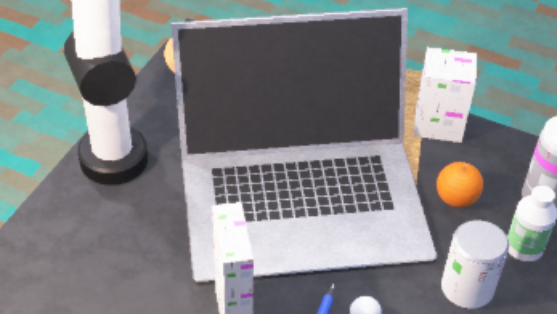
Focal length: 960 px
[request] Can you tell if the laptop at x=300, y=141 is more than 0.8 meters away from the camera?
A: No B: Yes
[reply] B: Yes
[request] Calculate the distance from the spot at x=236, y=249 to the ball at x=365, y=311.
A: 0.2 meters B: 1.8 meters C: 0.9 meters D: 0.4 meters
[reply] A: 0.2 meters
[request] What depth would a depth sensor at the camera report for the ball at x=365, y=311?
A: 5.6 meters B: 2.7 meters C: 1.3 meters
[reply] C: 1.3 meters
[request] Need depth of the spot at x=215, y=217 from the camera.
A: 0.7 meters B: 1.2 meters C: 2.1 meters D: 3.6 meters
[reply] B: 1.2 meters
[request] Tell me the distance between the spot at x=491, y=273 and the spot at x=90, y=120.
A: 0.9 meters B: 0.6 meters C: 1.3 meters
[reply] B: 0.6 meters
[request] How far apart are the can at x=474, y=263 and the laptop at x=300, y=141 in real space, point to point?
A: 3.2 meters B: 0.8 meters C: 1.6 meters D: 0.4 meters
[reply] D: 0.4 meters
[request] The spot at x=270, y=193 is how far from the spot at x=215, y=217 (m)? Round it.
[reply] 0.3 meters
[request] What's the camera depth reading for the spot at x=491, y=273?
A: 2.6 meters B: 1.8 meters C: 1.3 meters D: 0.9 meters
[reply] C: 1.3 meters
